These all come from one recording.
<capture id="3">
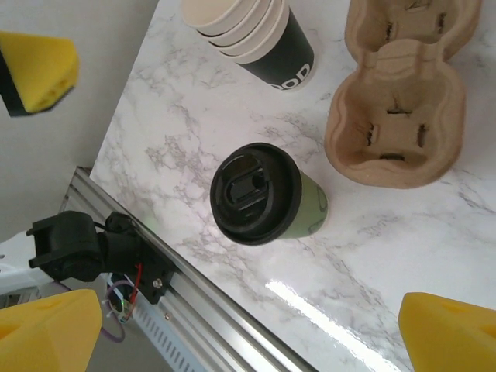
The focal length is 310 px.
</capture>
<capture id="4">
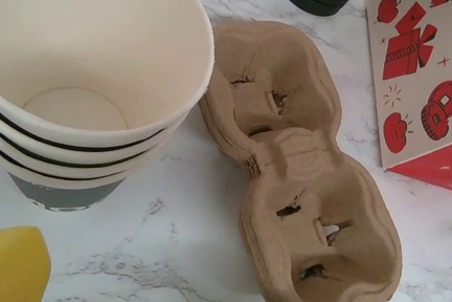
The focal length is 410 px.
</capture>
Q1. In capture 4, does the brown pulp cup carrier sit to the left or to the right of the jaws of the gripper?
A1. right

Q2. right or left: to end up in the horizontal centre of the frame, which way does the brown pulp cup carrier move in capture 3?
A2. left

